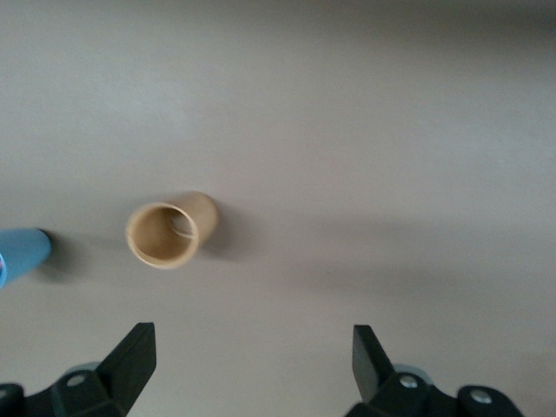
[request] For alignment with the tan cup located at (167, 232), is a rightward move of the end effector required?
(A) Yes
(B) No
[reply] (B)
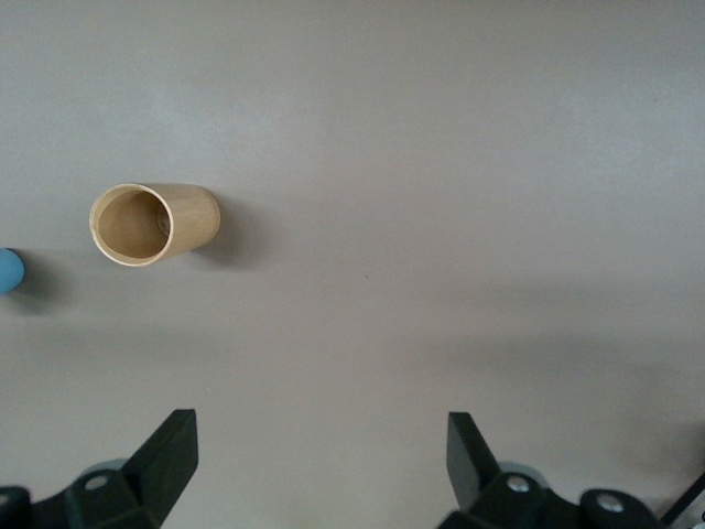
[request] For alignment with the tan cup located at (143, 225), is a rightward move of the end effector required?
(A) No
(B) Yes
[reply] (A)
